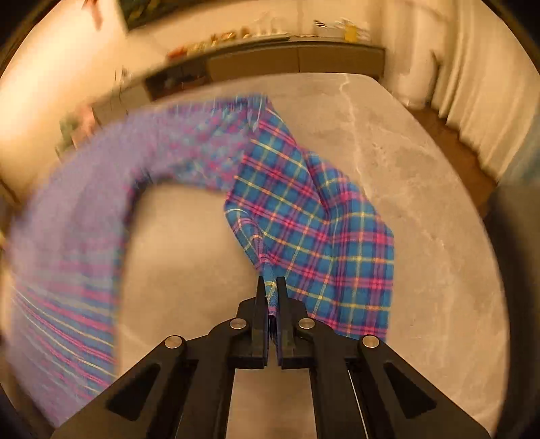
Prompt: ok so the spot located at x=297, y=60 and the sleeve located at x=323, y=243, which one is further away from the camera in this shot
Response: The spot located at x=297, y=60

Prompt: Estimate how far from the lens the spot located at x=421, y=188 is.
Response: Approximately 0.149 meters

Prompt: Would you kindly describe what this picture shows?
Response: A black two-fingered gripper is pinching a piece of blue and red plaid fabric that is spread over a tan tabletop, with a blurry room behind it.

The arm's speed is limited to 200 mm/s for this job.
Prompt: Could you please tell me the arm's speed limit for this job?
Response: 200 mm/s

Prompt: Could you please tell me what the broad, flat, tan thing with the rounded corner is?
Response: A table

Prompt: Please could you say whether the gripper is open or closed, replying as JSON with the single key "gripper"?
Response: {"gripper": "closed"}

